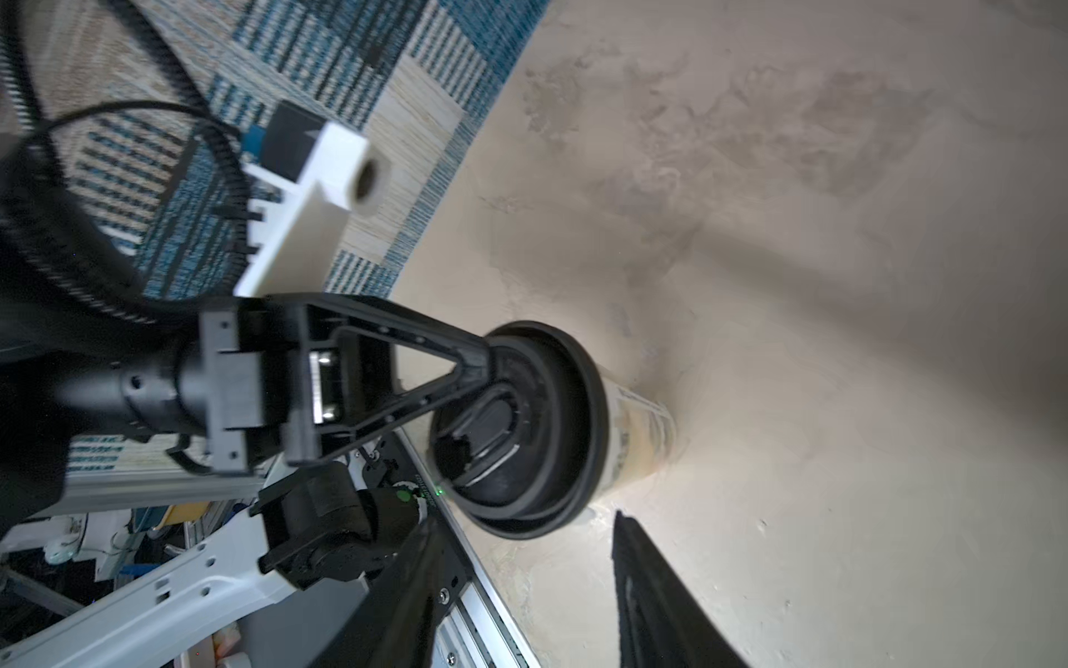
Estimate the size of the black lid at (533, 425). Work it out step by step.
True size ~ 8.0 cm
Opposite edges: (471, 517), (584, 351)
Size in pixels = sqrt((584 - 471)**2 + (517 - 351)**2) = 201 px
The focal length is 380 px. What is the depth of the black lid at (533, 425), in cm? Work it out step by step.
Depth = focal length * true size / size in pixels = 380 * 8.0 / 201 = 15.1 cm
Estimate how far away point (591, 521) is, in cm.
31.8
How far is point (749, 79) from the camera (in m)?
0.321
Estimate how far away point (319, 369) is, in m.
0.154
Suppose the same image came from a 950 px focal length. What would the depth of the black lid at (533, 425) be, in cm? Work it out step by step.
Depth = focal length * true size / size in pixels = 950 * 8.0 / 201 = 37.8 cm
